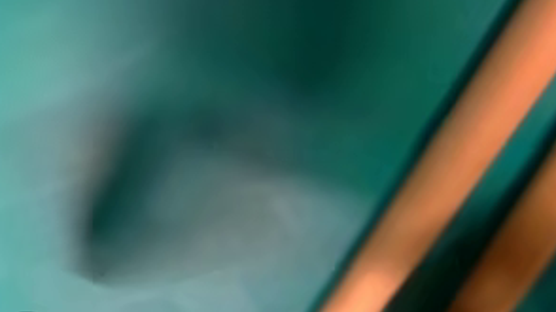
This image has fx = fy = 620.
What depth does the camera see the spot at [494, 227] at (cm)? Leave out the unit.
9.4

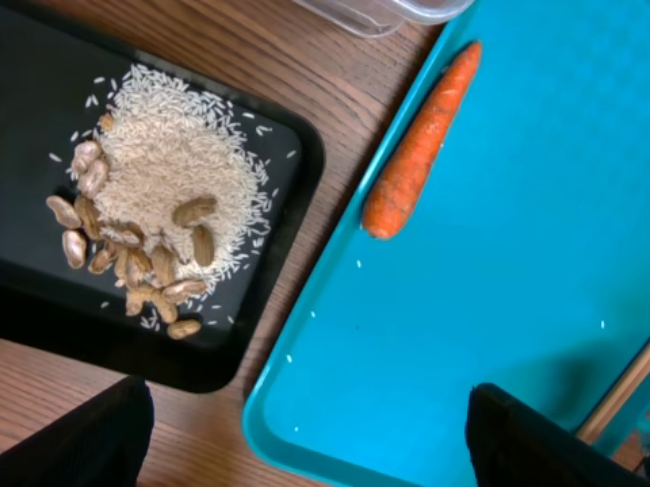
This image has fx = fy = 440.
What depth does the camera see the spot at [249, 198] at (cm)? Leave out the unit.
27.9

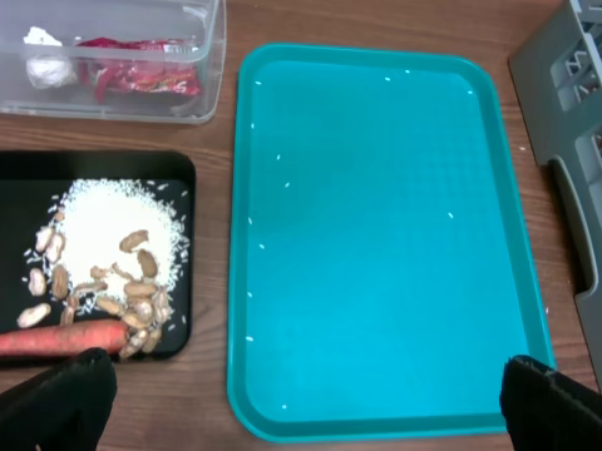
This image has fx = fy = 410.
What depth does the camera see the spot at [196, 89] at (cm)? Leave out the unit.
40.5

